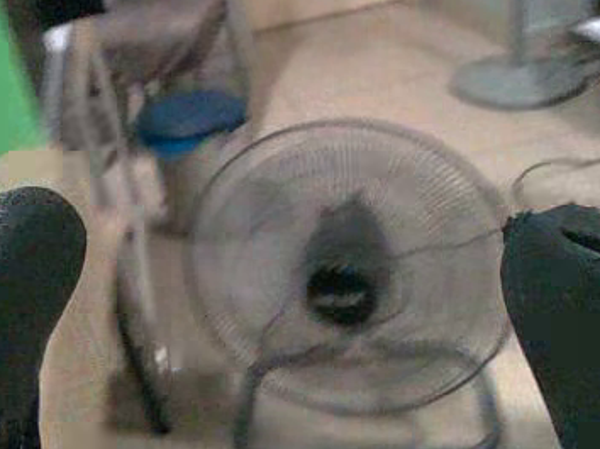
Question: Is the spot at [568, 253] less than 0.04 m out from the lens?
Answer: Nope.

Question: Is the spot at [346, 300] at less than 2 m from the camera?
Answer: Yep.

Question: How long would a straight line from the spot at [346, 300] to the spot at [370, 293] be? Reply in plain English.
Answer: The spot at [370, 293] lies at a distance from the spot at [346, 300] of about 0.032 m.

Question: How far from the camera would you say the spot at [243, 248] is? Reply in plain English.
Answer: The spot at [243, 248] appears at a camera distance of 0.959 m.

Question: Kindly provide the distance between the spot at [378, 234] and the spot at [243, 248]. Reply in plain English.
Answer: The real-world distance between the spot at [378, 234] and the spot at [243, 248] is approximately 0.186 m.

